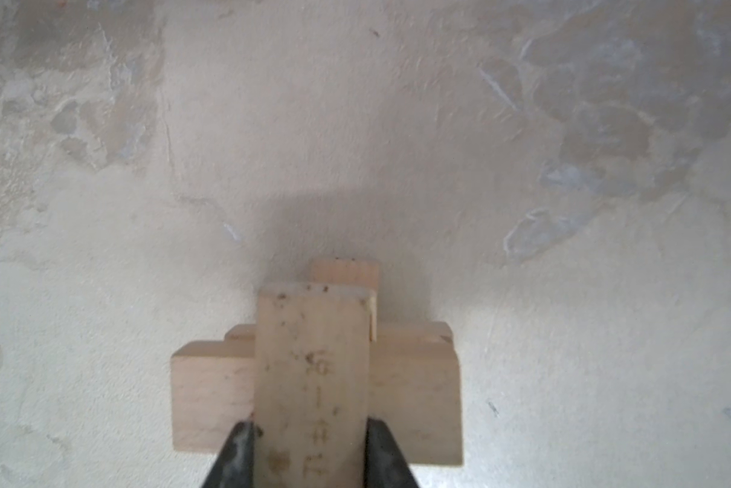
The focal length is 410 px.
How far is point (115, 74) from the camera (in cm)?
17.6
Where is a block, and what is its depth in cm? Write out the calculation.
Pixel: (314, 320)
Endpoints: (256, 433), (364, 439)
Size in pixels = √((364 - 256)² + (439 - 433)²) = 108 px
Actual size ≈ 2.4 cm
Depth = focal length × actual size / size in pixels = 410 × 2.4 / 108 = 9.1 cm
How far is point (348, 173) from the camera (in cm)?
16.1
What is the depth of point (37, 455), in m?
0.182
